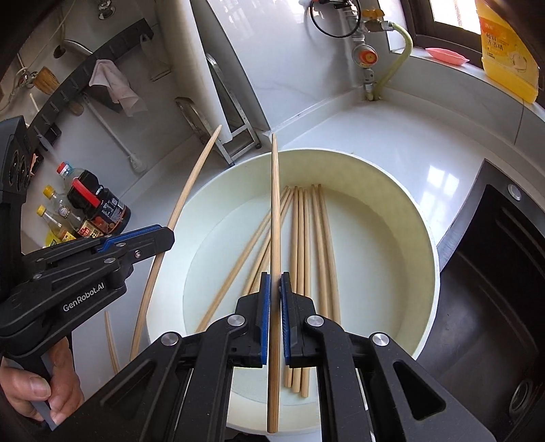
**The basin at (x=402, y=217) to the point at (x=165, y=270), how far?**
273mm

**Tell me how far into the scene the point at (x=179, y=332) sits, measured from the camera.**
209mm

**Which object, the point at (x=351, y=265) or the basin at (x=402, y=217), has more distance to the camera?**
The point at (x=351, y=265)

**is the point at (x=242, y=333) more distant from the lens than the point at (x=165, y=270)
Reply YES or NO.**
NO

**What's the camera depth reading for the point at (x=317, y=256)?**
218mm

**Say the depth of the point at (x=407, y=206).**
159mm

